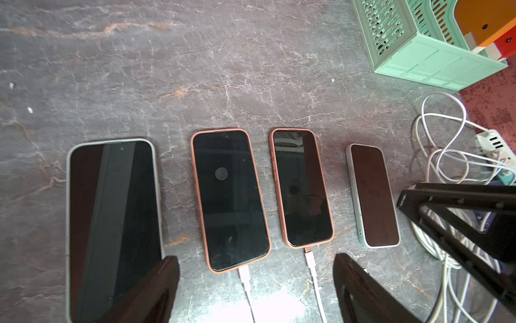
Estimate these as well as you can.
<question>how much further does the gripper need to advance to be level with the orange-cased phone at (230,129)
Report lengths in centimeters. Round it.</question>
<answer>The remaining forward travel before the fingers are even with the orange-cased phone at (230,129) is 16 cm.</answer>
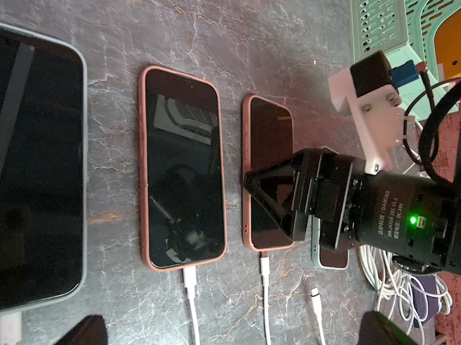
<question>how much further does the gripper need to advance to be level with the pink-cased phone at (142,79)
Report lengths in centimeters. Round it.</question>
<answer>The remaining forward travel before the fingers are even with the pink-cased phone at (142,79) is 15 cm.</answer>
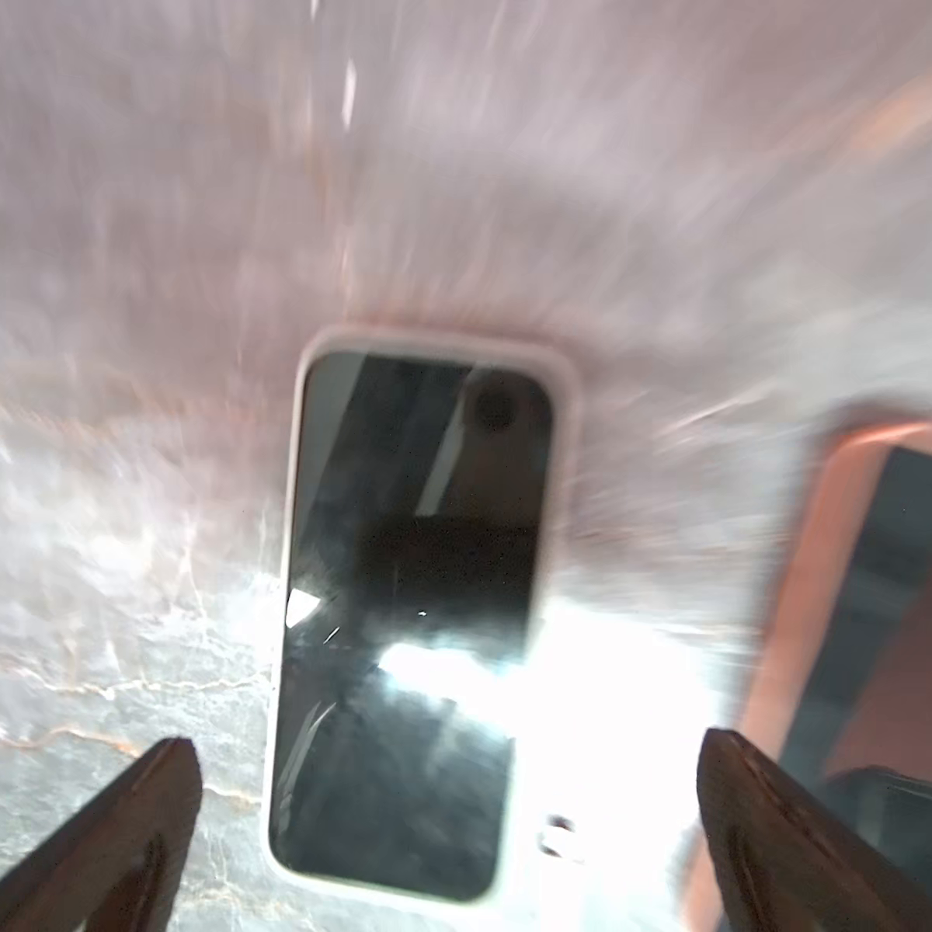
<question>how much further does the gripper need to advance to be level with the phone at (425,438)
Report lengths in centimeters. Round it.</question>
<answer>The remaining forward travel before the fingers are even with the phone at (425,438) is 7 cm.</answer>
